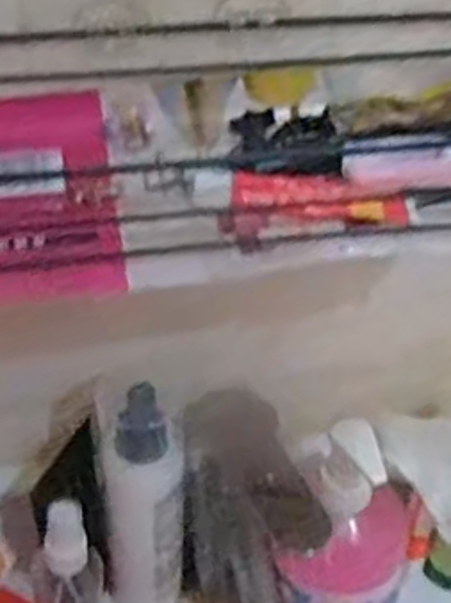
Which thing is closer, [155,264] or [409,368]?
[155,264]

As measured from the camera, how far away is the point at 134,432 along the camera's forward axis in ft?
1.753

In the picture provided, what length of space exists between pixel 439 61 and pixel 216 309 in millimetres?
189

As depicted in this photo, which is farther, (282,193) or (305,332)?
(305,332)

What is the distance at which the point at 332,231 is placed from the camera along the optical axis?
0.424 metres

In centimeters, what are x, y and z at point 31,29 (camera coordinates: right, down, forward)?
(-8.2, -11.5, 44.1)

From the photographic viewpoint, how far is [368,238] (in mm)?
422

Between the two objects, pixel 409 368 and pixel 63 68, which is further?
pixel 409 368

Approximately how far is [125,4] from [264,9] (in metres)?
0.060

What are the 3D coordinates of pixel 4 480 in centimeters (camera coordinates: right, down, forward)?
(-13.7, 11.2, 63.7)

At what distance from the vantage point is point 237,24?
452 mm

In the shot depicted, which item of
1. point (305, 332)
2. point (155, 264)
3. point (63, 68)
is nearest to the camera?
point (155, 264)

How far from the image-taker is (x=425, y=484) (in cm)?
54.8

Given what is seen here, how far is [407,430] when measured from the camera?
0.574m

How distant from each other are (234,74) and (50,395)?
24.0 cm

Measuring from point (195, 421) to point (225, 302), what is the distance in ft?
0.256

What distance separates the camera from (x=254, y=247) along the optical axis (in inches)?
16.57

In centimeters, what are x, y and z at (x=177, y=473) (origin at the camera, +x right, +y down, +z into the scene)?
(-2.6, 9.4, 55.4)

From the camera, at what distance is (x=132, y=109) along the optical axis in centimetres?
46.8

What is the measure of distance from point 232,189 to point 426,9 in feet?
0.414

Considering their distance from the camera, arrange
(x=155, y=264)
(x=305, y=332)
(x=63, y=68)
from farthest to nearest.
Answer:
1. (x=305, y=332)
2. (x=63, y=68)
3. (x=155, y=264)

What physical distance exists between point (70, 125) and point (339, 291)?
18.9 cm

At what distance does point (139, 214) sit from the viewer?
42.6cm
